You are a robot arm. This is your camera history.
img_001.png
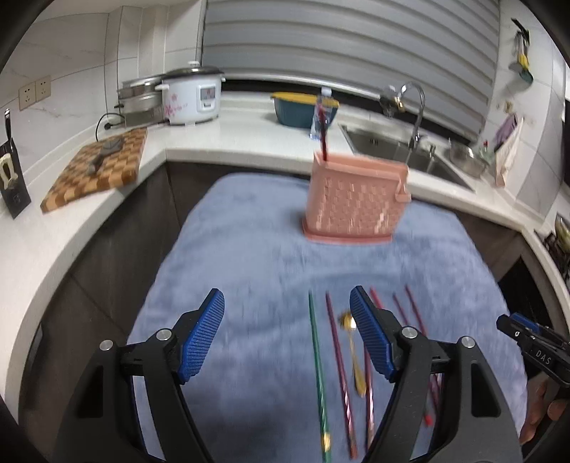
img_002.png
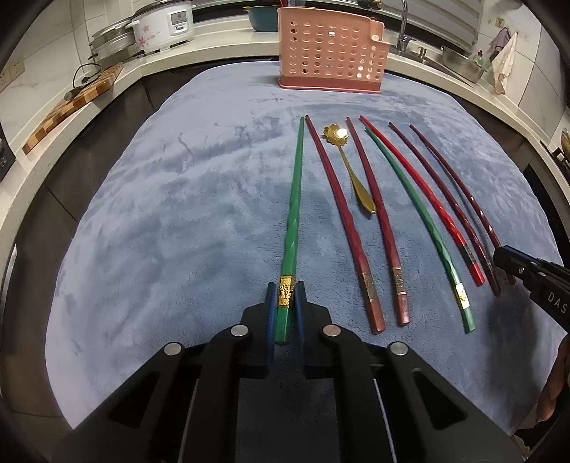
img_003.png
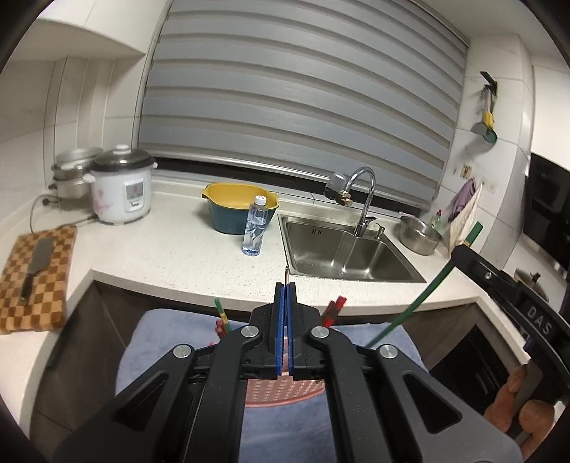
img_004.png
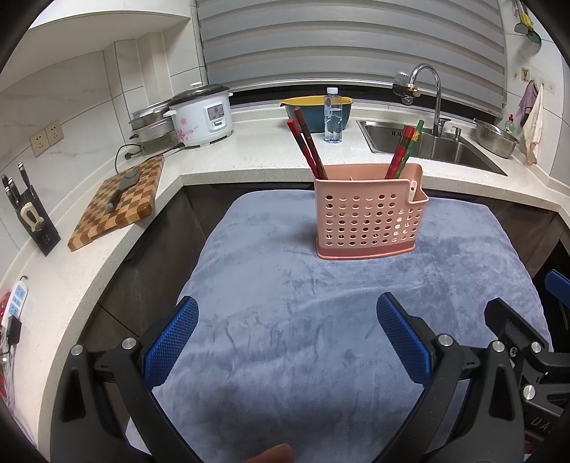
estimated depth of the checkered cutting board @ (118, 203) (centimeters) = 45.9
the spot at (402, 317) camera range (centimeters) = 8.4
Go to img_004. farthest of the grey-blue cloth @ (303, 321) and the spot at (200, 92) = spot at (200, 92)
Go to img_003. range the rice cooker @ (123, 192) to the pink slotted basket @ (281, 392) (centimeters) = 68.7
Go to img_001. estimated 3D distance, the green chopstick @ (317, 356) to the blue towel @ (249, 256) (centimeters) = 18.6
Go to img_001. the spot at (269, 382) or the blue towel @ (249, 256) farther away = blue towel @ (249, 256)
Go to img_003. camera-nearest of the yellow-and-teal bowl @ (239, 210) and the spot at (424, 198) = yellow-and-teal bowl @ (239, 210)
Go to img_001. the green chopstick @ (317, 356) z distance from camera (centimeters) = 23.2
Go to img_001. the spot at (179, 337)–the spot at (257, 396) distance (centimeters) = 17.9
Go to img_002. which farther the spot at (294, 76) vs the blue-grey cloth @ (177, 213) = spot at (294, 76)
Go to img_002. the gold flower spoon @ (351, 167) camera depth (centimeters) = 19.3
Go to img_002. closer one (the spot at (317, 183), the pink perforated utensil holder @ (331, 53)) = spot at (317, 183)
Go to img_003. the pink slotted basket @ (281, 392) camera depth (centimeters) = 29.0
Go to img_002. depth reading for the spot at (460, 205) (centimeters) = 17.2
